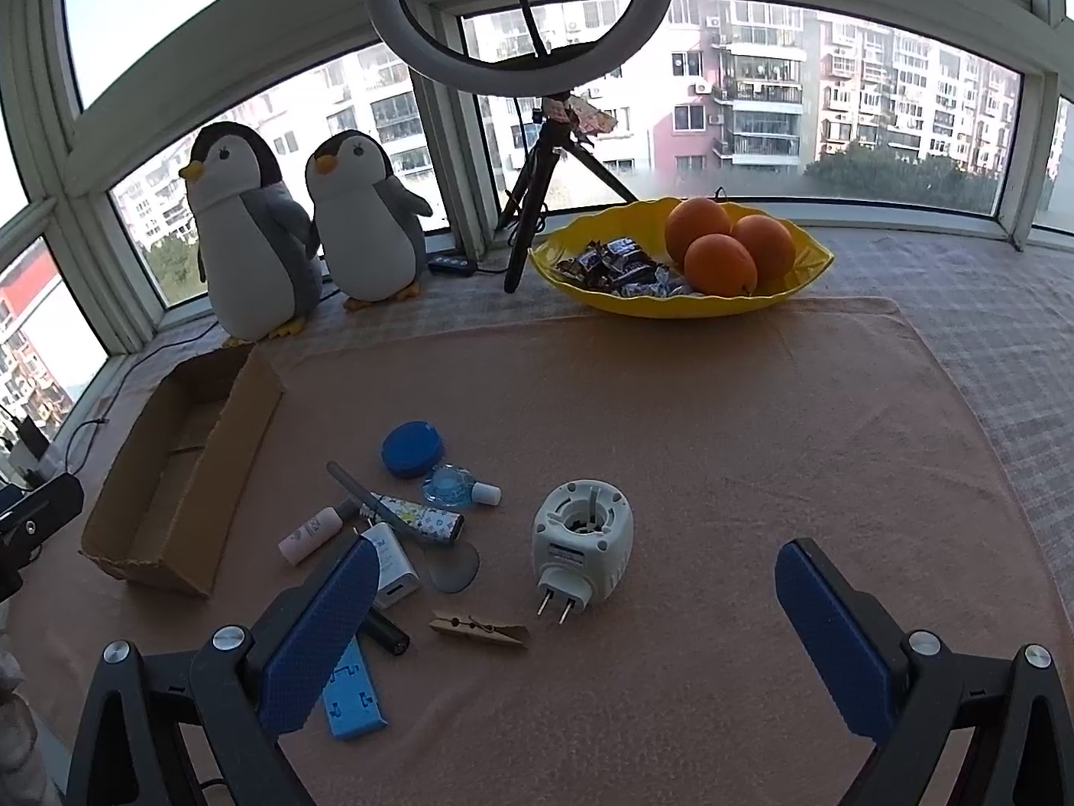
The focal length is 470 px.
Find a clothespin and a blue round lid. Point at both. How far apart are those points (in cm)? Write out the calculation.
Clothespin: pixel (456, 625), depth ≈ 26.3 cm
Blue round lid: pixel (413, 445), depth ≈ 35.9 cm
Difference across the image ≈ 11.7 cm
Depth difference = 35.9 - 26.3 = 9.6 cm
Straight-line distance = √(difference across the image² + depth difference²) = √(11.7² + 9.6²) = 15.1 cm
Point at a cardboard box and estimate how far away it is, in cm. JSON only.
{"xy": [172, 490], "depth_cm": 36.4}
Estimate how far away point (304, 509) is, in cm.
34.0
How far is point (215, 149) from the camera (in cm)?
38.9
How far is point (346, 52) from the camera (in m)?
0.403
